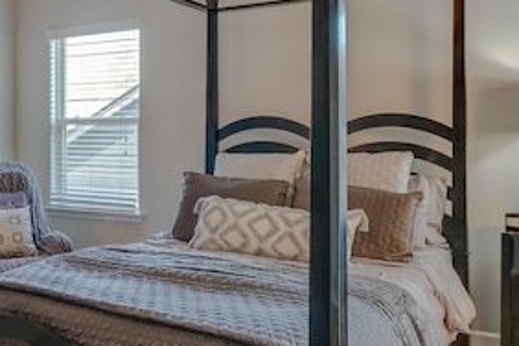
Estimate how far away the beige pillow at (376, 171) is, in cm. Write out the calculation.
Endpoints: (347, 171), (411, 171)
Real span ≈ 33.8 cm
Span in the image = 411 - 347 = 64 px
Focal length ≈ 610 px
Depth = focal length * real span / span in the image = 610 * 33.8 / 64 = 322.2 cm
